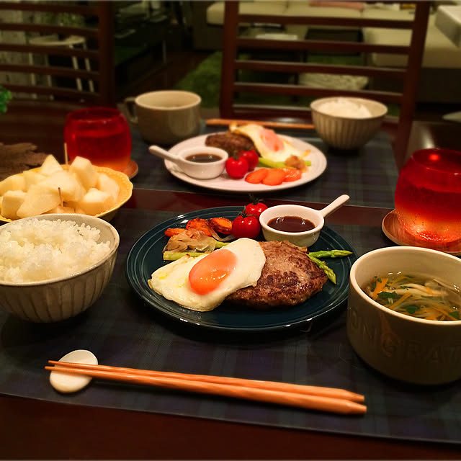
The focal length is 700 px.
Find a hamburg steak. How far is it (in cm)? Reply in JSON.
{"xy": [282, 279], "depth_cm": 67.2}
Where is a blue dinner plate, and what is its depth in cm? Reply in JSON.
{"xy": [231, 312], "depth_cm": 65.8}
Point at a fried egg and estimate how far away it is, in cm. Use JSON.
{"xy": [210, 274], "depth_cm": 66.8}
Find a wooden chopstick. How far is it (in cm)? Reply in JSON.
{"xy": [226, 386], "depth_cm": 57.9}
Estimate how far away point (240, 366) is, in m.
0.61
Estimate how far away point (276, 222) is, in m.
0.79
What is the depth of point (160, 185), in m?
0.94
